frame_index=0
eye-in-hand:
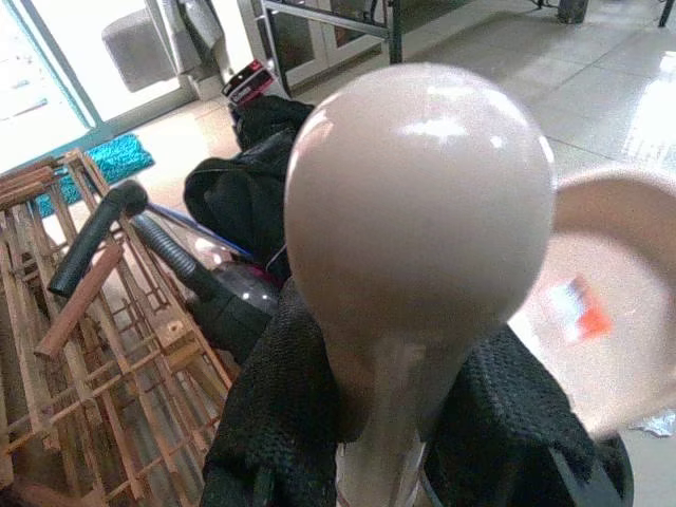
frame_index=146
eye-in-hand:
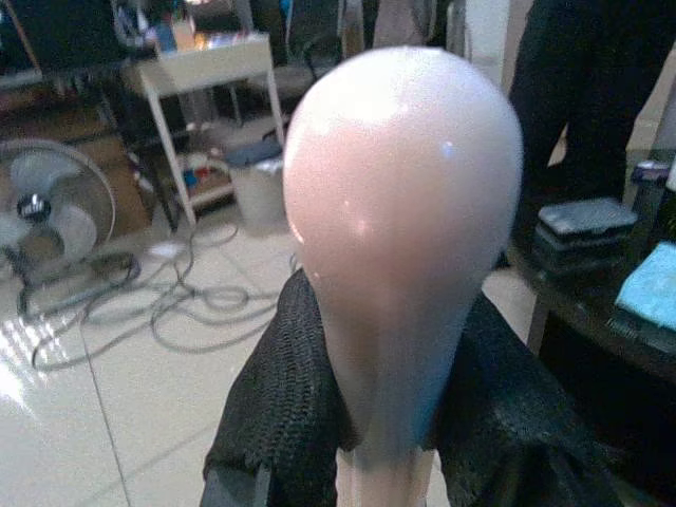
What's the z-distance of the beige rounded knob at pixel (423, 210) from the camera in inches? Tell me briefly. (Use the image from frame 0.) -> Approximately 2 in.
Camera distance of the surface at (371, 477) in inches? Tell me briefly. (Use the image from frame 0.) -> 3 in from the camera.
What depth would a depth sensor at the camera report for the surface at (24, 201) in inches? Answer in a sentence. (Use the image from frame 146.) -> It's 51 in away.
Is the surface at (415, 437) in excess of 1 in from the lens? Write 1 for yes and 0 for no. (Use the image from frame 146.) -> 1
